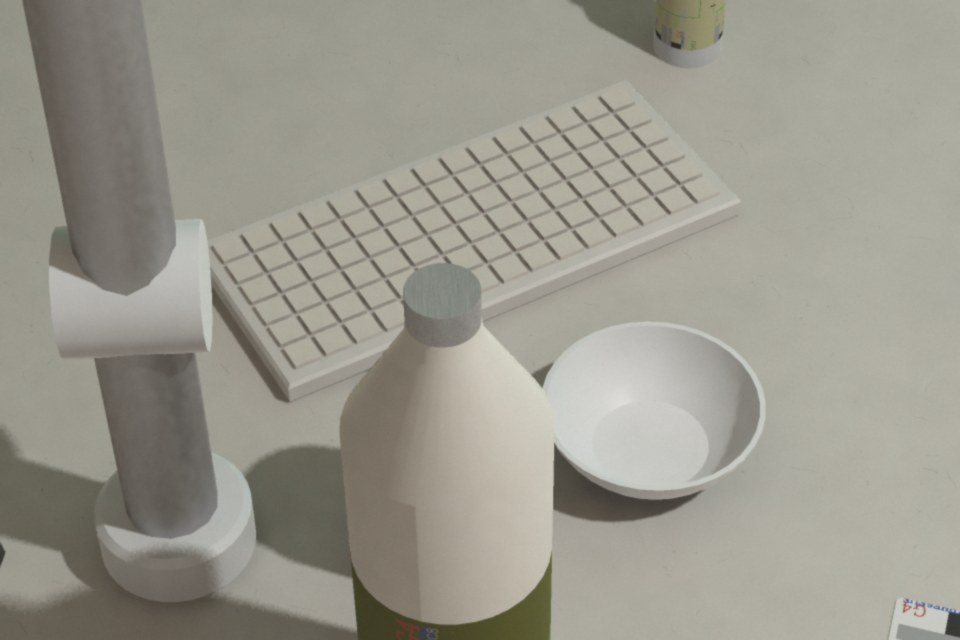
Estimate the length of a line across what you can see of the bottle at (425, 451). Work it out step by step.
Actual size ≈ 8.5 cm
Edge pixels: (341, 451), (553, 451)
Size in the image = 553 - 341 = 212 px
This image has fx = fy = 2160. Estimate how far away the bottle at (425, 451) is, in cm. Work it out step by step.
Distance from the camera = focal length × actual size / size in the image = 2160 × 8.5 / 212 = 86.6 cm
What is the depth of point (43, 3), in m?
0.858
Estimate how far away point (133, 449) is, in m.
1.046
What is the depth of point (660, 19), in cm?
138.3
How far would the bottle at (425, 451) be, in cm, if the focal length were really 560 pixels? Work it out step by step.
Distance from the camera = focal length × actual size / size in the image = 560 × 8.5 / 212 = 22.5 cm
